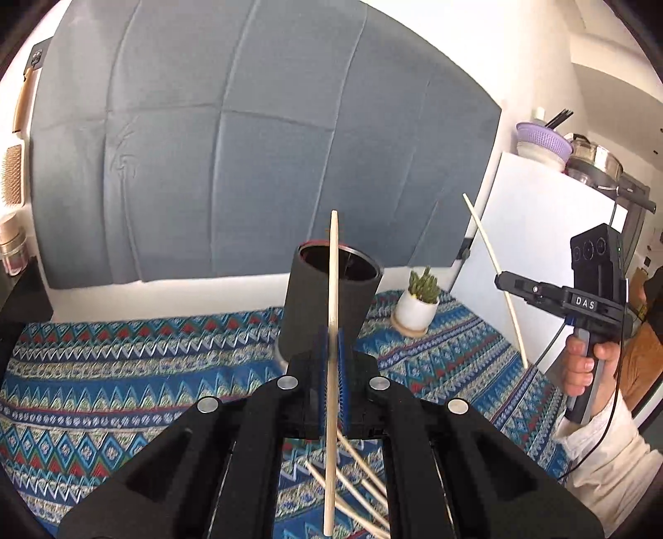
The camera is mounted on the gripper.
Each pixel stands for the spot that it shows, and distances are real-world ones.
Prompt: Please compute the straight-line distance between the spot at 240,346 and the spot at 378,127. Answer in a sentence.
Response: They're about 18.8 inches apart.

Prompt: For this image, determine the depth of the spot at 239,391. Tell me briefly.
Response: 11.0 inches, roughly.

Prompt: Along the viewing direction, how far away is the spot at 341,191? Tell me briefly.
Response: Estimated at 19.6 inches.

